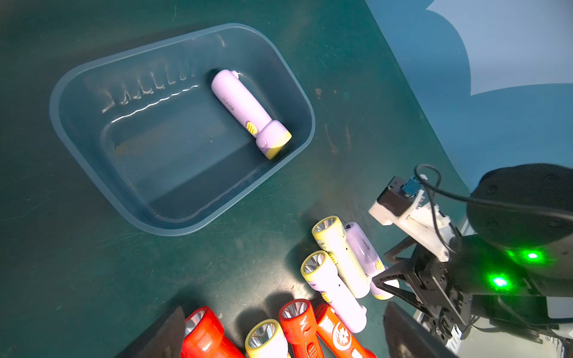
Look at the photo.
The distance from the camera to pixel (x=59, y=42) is 21.6 cm.
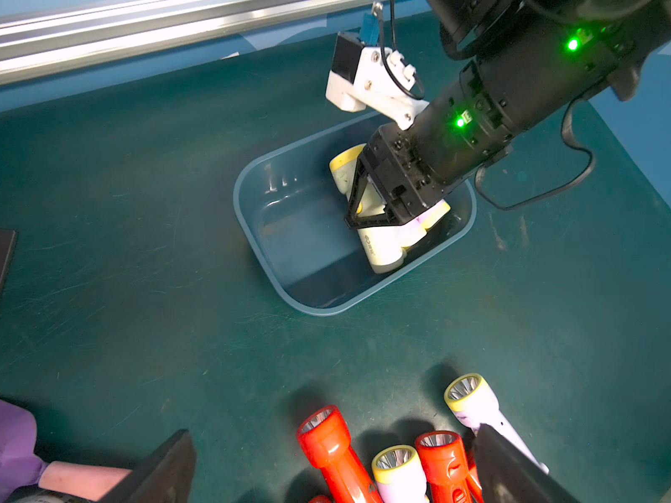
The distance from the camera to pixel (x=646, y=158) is 48.1 cm.
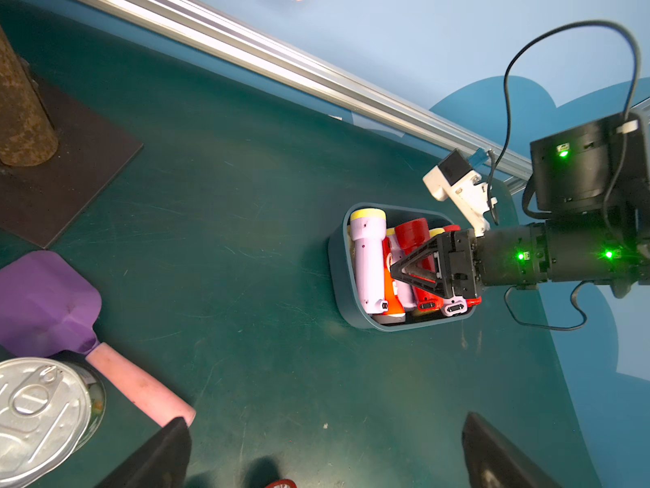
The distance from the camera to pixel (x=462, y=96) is 51.9 cm.
